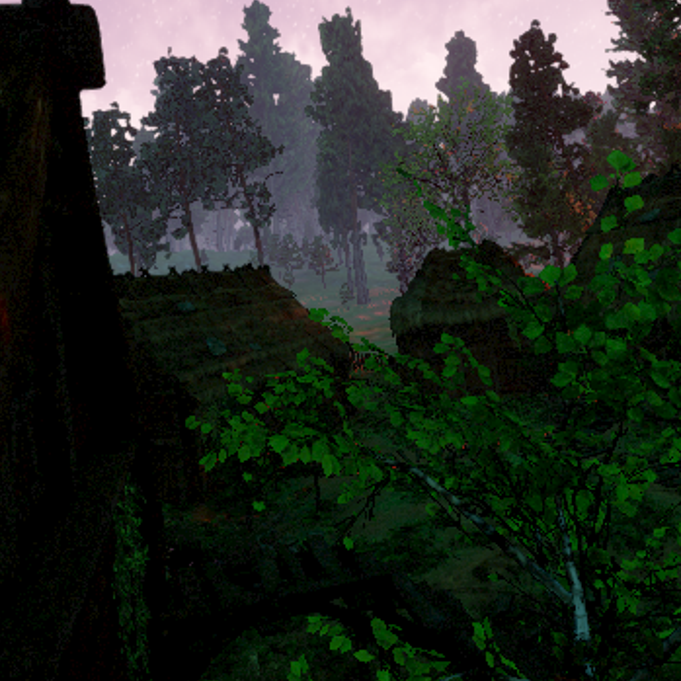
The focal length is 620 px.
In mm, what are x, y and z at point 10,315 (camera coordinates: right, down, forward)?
(-1463, -116, 2660)

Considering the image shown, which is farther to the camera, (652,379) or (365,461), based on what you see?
(365,461)

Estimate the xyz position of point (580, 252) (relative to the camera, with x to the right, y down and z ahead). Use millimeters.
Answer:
(9615, -3724, 26005)

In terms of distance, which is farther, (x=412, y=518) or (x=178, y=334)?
(x=178, y=334)

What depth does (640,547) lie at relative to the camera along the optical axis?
41.4ft

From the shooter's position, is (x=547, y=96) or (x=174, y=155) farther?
(x=174, y=155)

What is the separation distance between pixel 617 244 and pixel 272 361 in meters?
13.9

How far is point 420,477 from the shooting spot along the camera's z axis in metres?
4.36

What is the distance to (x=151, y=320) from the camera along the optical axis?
22.5m

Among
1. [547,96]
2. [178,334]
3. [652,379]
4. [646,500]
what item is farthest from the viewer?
[547,96]

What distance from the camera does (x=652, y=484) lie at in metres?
15.7

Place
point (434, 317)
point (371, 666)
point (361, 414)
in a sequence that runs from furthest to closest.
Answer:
point (361, 414), point (434, 317), point (371, 666)

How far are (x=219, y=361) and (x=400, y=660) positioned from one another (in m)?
20.6

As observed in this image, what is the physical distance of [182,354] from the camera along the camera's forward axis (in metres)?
22.2

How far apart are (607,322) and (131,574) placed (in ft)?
19.0

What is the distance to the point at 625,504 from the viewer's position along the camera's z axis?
4.47 m

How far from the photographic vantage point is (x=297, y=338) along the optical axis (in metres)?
28.7

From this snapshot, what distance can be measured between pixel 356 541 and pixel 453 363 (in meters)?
12.8

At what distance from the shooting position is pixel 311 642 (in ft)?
36.0

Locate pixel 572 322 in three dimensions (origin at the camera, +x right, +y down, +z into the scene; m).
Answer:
(1.34, -0.13, 3.82)

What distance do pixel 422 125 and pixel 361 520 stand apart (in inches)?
2374

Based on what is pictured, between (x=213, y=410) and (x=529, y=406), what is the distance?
11.7 metres

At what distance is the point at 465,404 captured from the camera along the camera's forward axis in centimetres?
355
